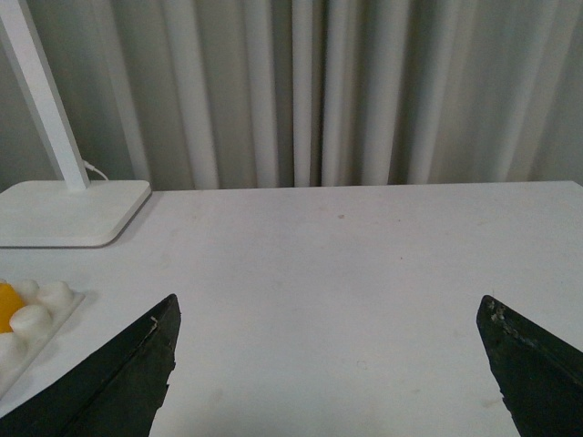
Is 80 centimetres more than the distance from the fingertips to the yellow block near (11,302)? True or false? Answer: true
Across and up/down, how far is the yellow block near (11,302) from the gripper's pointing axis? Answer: 24.4 centimetres to the left; 13.9 centimetres down
